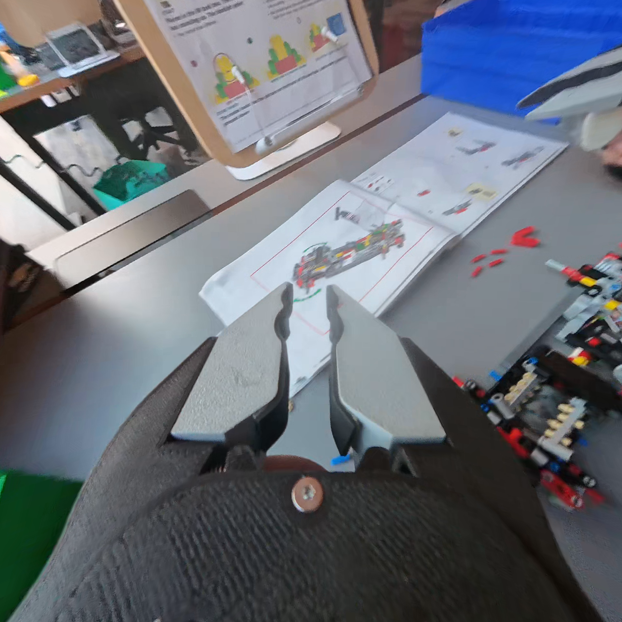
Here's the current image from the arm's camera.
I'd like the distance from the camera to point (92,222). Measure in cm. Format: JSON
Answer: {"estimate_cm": 47.7}
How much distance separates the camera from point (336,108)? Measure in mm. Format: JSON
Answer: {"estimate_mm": 410}
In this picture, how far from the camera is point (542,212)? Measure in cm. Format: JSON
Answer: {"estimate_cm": 32.1}
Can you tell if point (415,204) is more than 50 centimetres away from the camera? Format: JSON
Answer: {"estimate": false}
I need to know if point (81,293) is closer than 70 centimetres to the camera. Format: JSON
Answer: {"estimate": true}
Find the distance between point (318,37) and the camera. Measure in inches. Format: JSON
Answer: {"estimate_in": 15.3}
